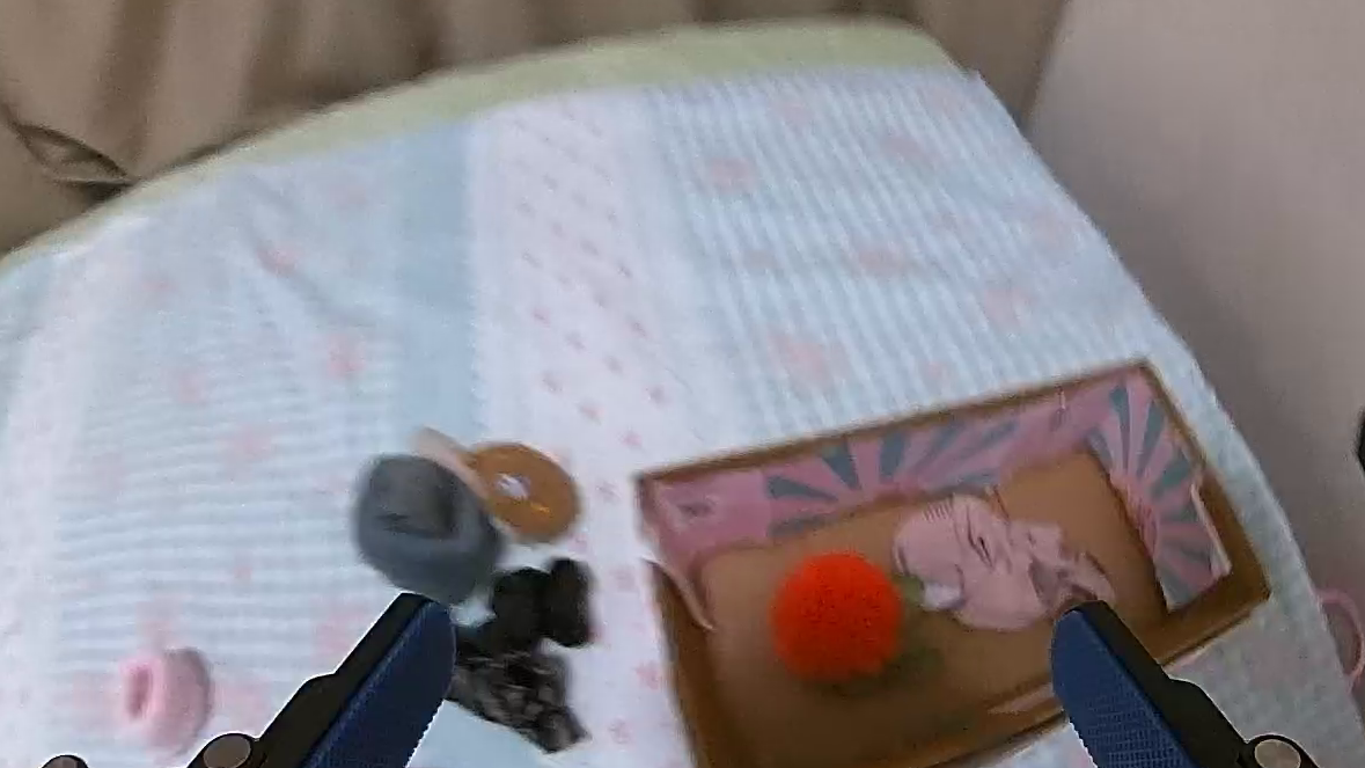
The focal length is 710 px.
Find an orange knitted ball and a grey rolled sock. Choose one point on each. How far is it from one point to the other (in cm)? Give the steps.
Orange knitted ball: at (834, 616), depth ~ 33.6 cm
Grey rolled sock: at (426, 527), depth ~ 34.5 cm
Offset in the image plane ~ 21.6 cm
Depth offset = 34.5 - 33.6 = 0.9 cm
Distance = sqrt(offset in the image plane**2 + depth offset**2) = sqrt(21.6**2 + 0.9**2) = 21.6 cm
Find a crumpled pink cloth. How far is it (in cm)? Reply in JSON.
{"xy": [999, 568], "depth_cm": 38.5}
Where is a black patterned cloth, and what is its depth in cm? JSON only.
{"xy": [530, 665], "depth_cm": 35.0}
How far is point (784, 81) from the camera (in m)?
0.672
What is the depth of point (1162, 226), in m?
0.685
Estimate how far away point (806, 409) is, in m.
0.455
